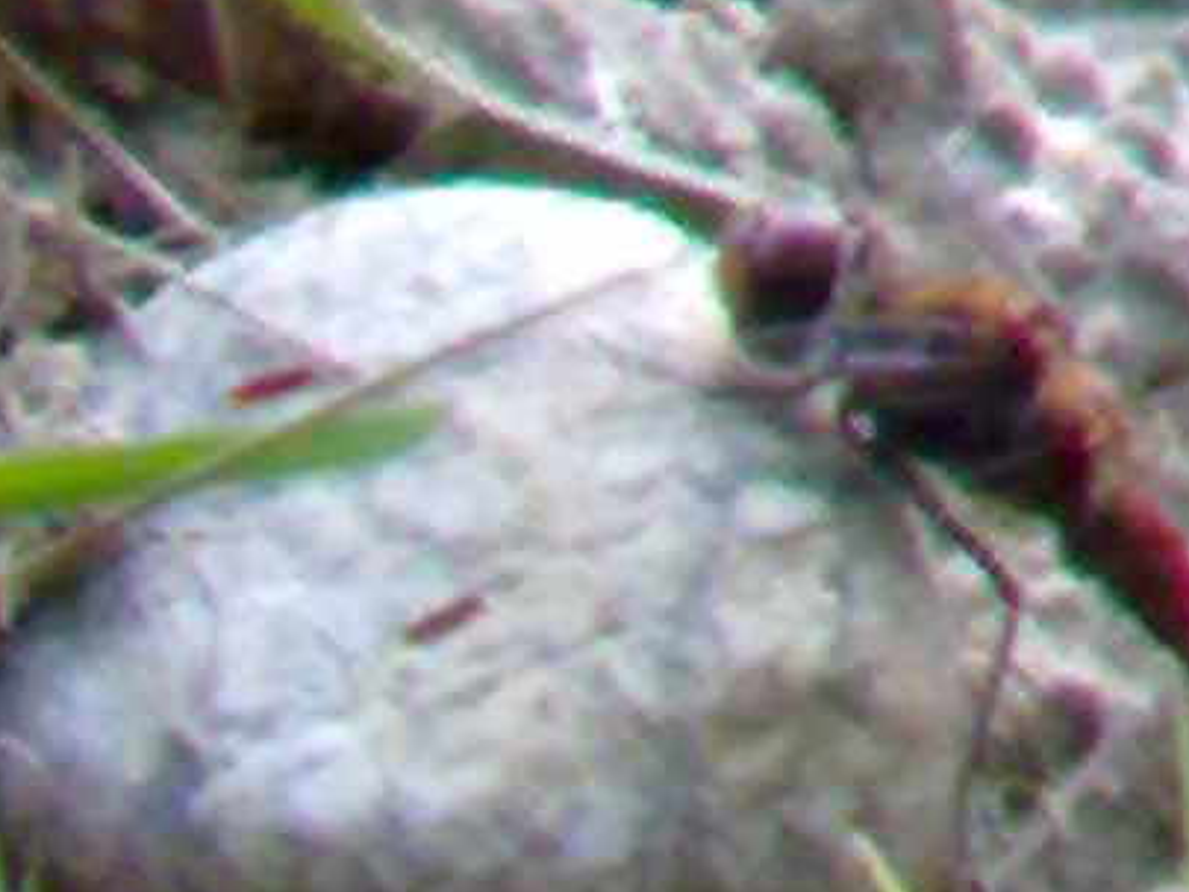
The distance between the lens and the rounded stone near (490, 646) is 22.1 cm.
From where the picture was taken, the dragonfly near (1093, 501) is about 22.7 cm away.
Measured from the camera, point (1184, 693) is 23.7 cm away.
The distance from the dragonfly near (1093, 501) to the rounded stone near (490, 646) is 2.1 cm.
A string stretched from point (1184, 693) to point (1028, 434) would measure 1.6 cm.
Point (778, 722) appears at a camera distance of 22.2 cm.
